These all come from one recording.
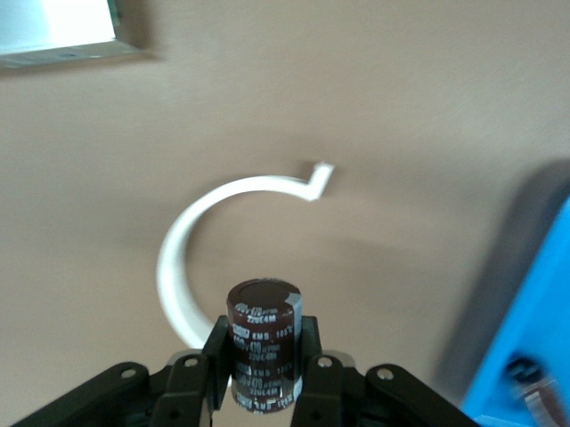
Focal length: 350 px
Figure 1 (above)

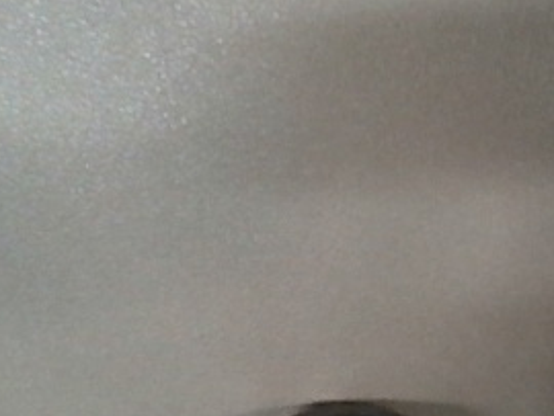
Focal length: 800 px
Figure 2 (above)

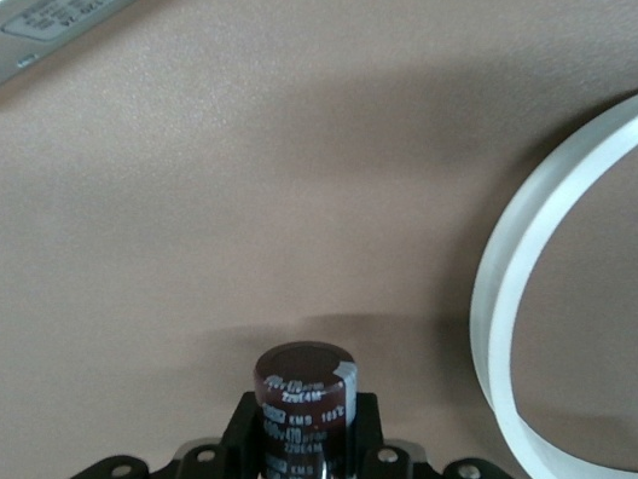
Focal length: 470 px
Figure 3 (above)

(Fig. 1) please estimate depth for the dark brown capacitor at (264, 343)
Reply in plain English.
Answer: Roughly 0.126 m from the viewpoint.
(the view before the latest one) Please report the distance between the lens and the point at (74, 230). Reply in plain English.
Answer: Somewhere near 0.153 m.
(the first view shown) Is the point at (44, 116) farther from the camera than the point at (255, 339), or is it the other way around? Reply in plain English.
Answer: The point at (44, 116) is further away.
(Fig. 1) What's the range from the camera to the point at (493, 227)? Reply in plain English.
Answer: That's 0.262 m.
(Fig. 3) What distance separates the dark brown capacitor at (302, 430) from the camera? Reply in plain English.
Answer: Roughly 0.125 m.
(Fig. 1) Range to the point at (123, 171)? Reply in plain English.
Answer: The point at (123, 171) sits about 0.266 m away.
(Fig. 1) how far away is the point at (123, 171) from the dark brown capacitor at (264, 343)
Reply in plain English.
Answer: About 0.201 m, straight-line.
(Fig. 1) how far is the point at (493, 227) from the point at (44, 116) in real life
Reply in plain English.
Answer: It comes to 0.351 m.
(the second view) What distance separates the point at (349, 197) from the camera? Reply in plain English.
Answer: The point at (349, 197) sits about 0.143 m away.
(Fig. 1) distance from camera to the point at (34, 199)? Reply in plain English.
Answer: Around 0.277 m.
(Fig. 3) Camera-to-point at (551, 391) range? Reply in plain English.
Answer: It's 0.173 m away.
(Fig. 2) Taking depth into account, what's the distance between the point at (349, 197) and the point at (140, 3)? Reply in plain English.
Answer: Roughly 0.049 m in a straight line.
